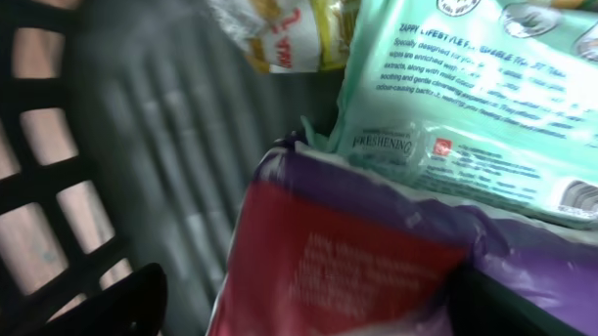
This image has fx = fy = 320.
In this picture, how far from the camera is the point at (580,294)? Measure in centimeters. Roughly is fine. Answer in a sentence.
Answer:
The camera is 8 cm from the point at (580,294).
How far from the camera would you say the point at (558,142) is? Measure in centimeters. Roughly is fine. Tell me briefly.
Answer:
Estimated at 9 cm.
Depth to the point at (513,218), please. Measure in centimeters. Roughly is fine. Tell me briefly.
Answer:
Depth: 9 cm.
